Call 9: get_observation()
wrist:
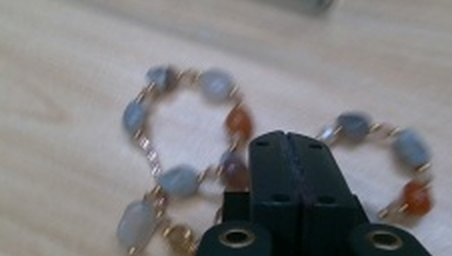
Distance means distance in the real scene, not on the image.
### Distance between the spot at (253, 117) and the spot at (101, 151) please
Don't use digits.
Two inches

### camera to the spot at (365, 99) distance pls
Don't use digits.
Five inches

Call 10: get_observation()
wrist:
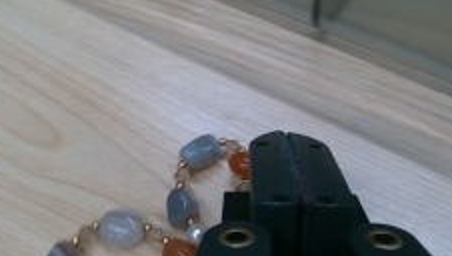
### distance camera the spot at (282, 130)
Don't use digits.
Five inches

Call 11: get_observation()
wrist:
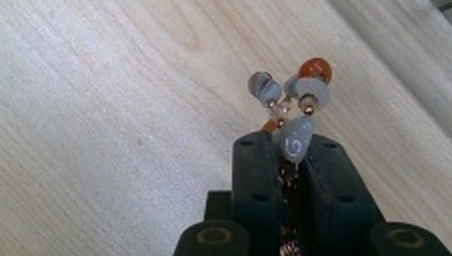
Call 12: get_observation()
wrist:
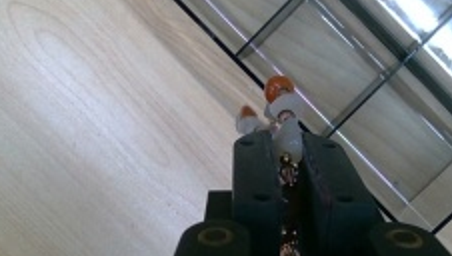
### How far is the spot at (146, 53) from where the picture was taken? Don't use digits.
Nine inches

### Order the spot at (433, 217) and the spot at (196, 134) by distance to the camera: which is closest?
The spot at (433, 217)

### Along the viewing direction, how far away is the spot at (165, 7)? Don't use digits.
Nine inches

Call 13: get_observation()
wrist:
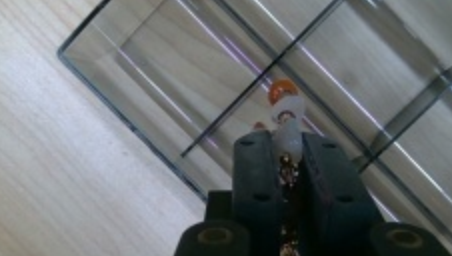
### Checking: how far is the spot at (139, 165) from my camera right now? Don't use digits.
Nine inches

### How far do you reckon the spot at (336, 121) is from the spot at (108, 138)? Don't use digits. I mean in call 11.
Three inches

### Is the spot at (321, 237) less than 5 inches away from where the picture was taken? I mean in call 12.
Yes

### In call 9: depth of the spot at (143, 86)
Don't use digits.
Six inches

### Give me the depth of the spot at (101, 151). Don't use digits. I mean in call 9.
Five inches

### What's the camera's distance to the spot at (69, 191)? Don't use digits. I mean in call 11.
Seven inches

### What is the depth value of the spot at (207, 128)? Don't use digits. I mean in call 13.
Eight inches

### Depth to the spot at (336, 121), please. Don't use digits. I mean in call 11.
Six inches

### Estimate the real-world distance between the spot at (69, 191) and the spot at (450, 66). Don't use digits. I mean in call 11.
Six inches

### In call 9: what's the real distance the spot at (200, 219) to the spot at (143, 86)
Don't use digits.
Two inches

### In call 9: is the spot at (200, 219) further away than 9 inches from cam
No

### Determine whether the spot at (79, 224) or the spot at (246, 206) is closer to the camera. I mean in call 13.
The spot at (246, 206)

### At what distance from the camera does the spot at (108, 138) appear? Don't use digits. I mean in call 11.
Six inches

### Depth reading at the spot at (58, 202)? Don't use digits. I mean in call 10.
Five inches

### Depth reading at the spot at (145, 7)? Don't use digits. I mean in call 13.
Eight inches

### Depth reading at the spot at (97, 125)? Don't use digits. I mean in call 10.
Five inches

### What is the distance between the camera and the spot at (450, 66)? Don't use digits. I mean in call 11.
Six inches

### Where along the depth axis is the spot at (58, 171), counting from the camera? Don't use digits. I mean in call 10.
Five inches

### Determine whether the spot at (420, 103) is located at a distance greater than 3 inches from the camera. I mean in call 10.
Yes

